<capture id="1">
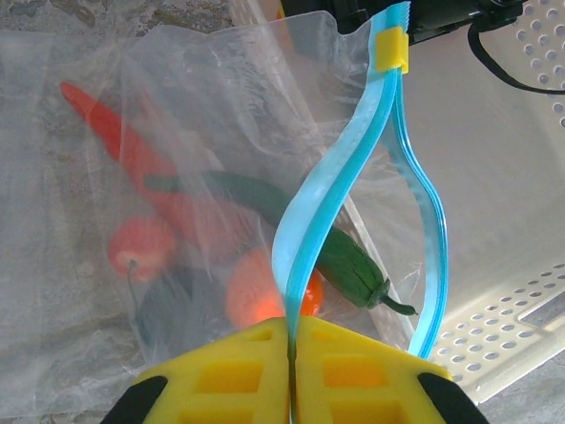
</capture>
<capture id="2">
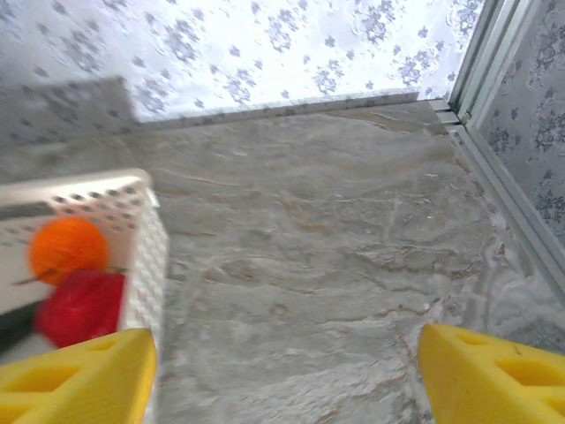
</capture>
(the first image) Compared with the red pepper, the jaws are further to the right in the image.
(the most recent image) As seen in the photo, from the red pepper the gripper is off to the right.
